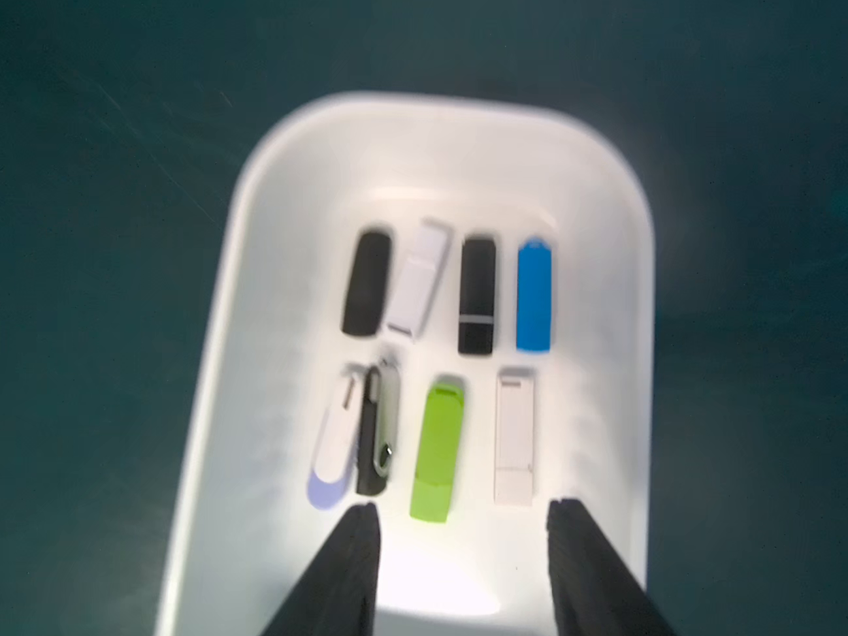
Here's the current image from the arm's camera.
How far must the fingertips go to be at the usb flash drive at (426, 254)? 15.3 cm
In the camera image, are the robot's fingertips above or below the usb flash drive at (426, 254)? below
